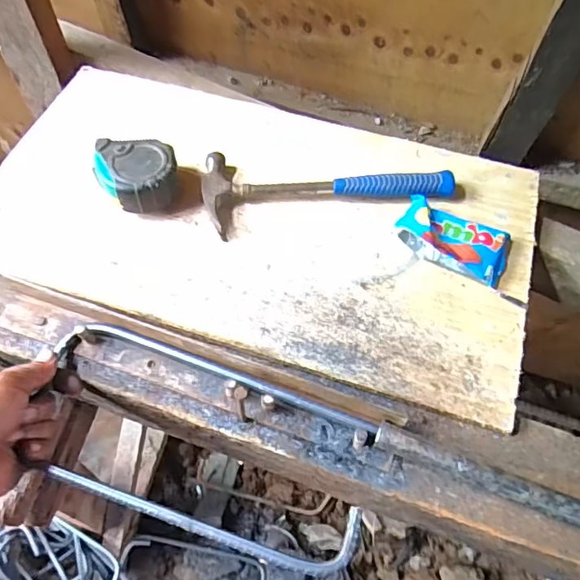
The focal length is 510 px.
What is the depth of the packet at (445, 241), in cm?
51.3
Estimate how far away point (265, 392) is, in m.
0.41
